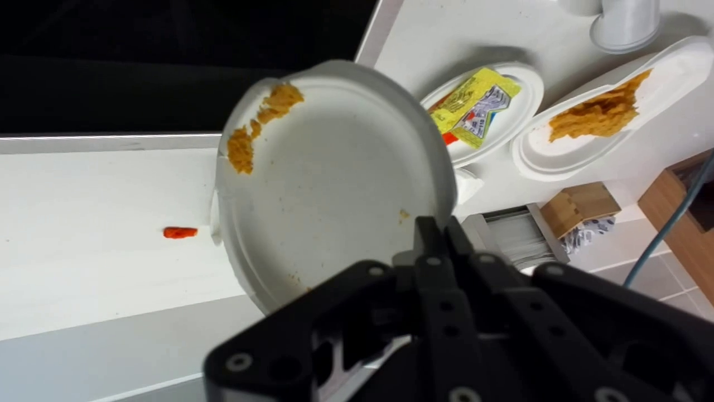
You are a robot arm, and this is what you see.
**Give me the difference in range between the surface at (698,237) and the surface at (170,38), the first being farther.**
0.363 m

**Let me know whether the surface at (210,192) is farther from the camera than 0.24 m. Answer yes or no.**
yes

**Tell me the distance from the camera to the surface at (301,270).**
0.214 m

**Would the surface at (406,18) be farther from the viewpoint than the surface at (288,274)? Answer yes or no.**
yes

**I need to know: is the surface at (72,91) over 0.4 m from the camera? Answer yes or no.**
no

